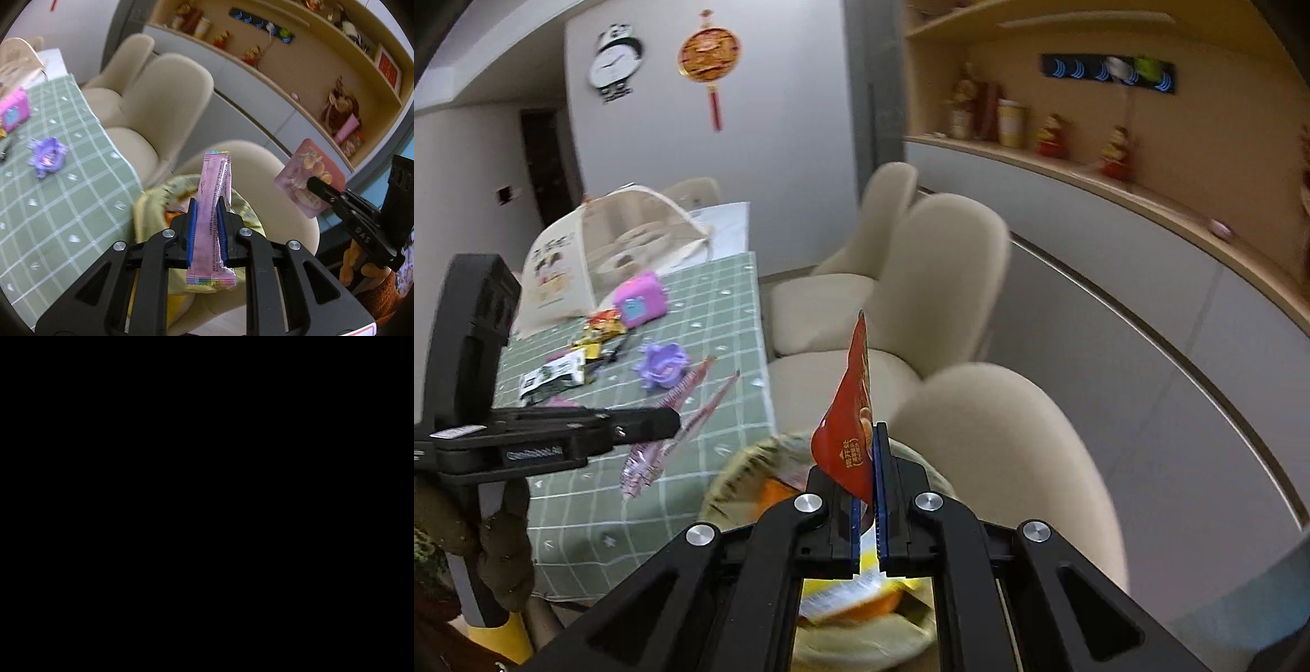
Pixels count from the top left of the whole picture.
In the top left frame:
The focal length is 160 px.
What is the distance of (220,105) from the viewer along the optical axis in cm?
80.5

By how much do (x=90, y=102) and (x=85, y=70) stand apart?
1.258 meters

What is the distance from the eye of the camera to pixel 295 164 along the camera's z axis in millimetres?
170

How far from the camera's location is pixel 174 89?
61.1cm

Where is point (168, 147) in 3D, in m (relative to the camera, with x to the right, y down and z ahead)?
(-0.160, -0.075, 0.676)

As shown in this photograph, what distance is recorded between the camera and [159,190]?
0.805 ft

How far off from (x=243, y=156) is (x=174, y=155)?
0.371 meters

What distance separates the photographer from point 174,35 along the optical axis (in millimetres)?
758

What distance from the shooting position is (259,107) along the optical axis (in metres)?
0.698

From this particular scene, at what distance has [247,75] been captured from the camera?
659 mm

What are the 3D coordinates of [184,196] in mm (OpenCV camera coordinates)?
(-39, 60, 288)

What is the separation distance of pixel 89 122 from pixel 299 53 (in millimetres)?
1071

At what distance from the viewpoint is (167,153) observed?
67.7cm

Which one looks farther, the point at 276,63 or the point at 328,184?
the point at 276,63

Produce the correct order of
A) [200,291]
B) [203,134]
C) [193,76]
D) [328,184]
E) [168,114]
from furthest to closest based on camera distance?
1. [203,134]
2. [168,114]
3. [193,76]
4. [200,291]
5. [328,184]

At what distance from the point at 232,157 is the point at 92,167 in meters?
0.288

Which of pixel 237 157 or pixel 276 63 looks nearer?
pixel 237 157

